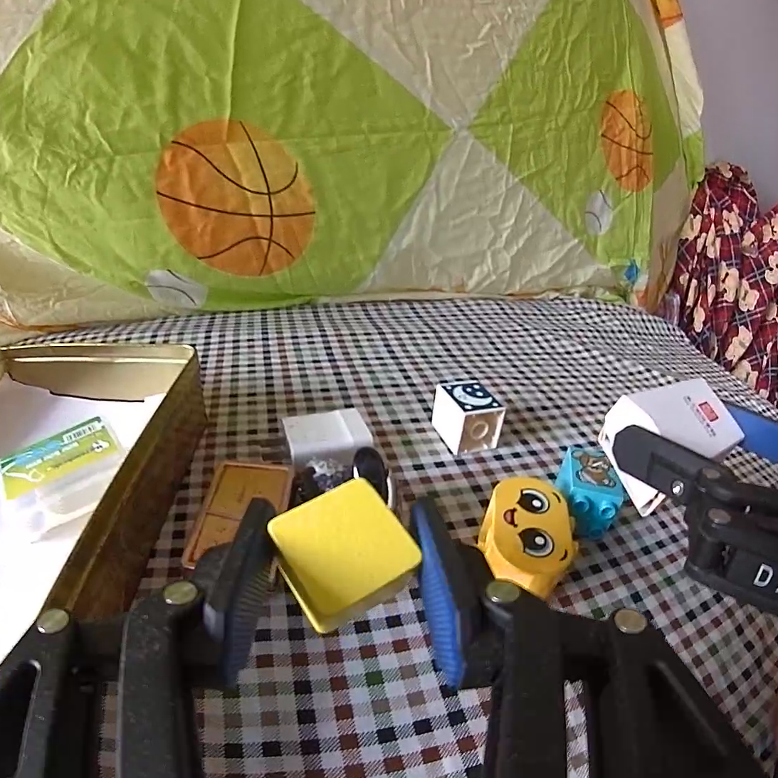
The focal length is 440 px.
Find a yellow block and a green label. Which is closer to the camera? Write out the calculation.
Yellow block: pixel (347, 554), depth ≈ 9.8 cm
Green label: pixel (55, 458), depth ≈ 19.5 cm
Depths: 9.8 < 19.5
Closer to the camera: yellow block
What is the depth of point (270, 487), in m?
0.21
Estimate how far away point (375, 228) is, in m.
0.43
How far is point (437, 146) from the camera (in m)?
0.40
